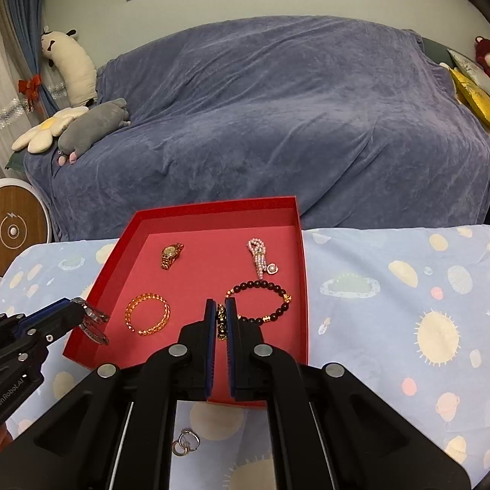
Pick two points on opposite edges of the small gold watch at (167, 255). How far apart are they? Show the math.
Actual size ≈ 4.0 cm
Endpoints: (160, 265), (178, 243)
Apparent size = √((178 - 160)² + (265 - 243)²) = 28 px
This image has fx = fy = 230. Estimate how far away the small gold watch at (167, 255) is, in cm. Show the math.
Depth = focal length × actual size / apparent size = 230 × 4.0 / 28 = 32.9 cm
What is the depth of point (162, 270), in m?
0.312
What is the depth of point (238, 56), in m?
0.810
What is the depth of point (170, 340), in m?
0.234
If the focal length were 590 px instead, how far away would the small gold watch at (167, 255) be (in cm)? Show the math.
Depth = focal length × actual size / apparent size = 590 × 4.0 / 28 = 84.3 cm
